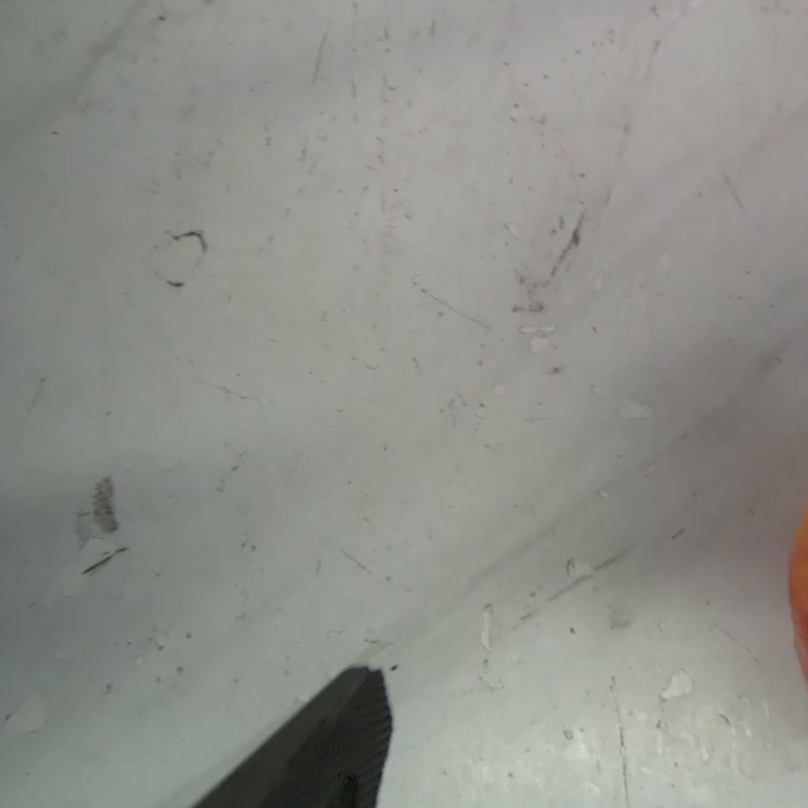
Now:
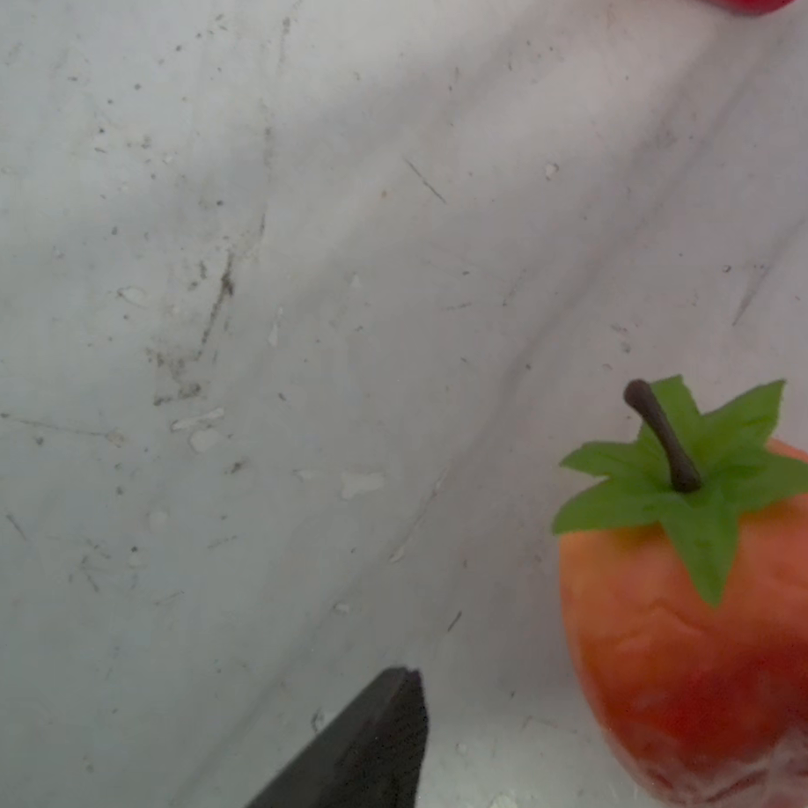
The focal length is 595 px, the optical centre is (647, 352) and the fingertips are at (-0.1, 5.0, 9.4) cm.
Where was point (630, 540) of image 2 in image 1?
out of view
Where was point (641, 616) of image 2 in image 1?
out of view
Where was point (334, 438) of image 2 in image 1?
[624, 371]
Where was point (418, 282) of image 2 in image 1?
[709, 271]
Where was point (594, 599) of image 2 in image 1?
out of view
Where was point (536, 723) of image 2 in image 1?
[720, 631]
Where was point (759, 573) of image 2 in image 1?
out of view
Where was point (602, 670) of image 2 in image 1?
out of view
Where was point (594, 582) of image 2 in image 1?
out of view
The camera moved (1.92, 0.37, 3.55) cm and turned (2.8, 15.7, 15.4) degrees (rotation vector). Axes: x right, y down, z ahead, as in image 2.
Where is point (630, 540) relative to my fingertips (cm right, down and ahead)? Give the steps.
Same point in image 1: out of view, so can't triangulate
Depth ≈ 9.4 cm
Right of the camera ≈ -0.3 cm
Down from the camera ≈ 2.8 cm
Offset = (right, down, depth) - fingertips = (-0.3, 2.8, 9.4) - (-0.1, 5.0, 9.4) = (-0.2, -2.2, 0.0) cm
Between the fingers? no
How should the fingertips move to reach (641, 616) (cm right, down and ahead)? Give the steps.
Same point in image 1: out of view, so can't triangulate
Depth ≈ 8.9 cm
Right of the camera ≈ -0.1 cm
Down from the camera ≈ 3.7 cm
Offset = (right, down, depth) - fingertips = (-0.1, 3.7, 8.9) - (-0.1, 5.0, 9.4) = (0.0, -1.3, -0.5) cm
Between the fingers? maybe
